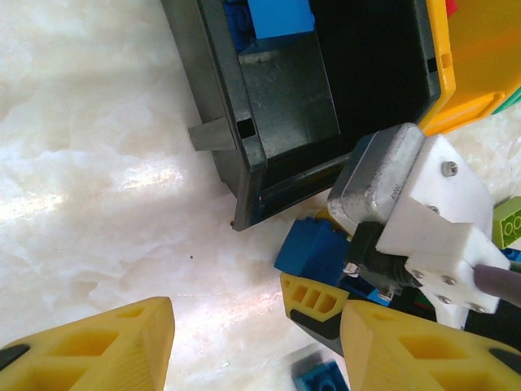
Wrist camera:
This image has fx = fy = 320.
To end up at the lime green brick at (507,213), should the blue brick at (324,376) be nudged left or right?
A) left
B) right
B
Should the gripper move up or down in the image if it needs to get closer to the blue brick at (324,376)?
A) up
B) down
B
For reaching the blue brick at (324,376), does the lime green brick at (507,213) go up or down in the picture?
A) down
B) up
A
